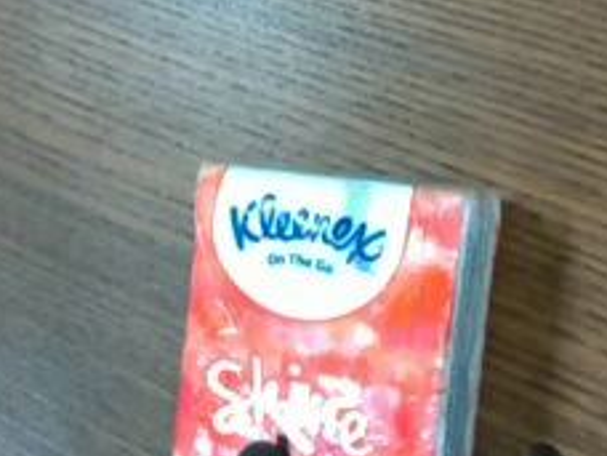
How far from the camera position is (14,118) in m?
0.211

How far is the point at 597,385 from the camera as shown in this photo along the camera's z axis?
0.527 feet

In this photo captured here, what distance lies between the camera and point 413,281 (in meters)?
0.142

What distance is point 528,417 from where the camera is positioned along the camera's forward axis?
16.6cm

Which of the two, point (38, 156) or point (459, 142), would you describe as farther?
point (38, 156)

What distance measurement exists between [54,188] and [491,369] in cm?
10.8

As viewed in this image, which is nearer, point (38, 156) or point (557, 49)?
point (557, 49)

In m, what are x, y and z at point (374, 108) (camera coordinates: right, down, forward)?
(0.015, -0.025, 0.176)

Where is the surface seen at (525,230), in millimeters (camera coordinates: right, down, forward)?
(43, 1, 165)

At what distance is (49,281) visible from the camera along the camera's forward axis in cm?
20.9

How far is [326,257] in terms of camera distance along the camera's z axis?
149 millimetres

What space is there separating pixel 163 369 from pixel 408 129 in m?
0.076

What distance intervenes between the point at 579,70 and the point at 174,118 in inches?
3.46

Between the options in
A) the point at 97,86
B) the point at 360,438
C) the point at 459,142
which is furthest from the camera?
the point at 97,86

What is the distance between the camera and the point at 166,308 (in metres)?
0.197

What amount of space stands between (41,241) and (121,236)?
0.071 feet

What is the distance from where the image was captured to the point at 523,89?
0.536 feet

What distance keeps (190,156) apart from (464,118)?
0.062 metres

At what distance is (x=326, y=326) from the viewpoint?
0.490 feet

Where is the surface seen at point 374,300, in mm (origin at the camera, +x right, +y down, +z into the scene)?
(12, 12, 145)

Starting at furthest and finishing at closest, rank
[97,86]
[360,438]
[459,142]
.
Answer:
[97,86], [459,142], [360,438]

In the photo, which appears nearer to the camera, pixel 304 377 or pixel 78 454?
pixel 304 377

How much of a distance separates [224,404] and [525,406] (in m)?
0.057
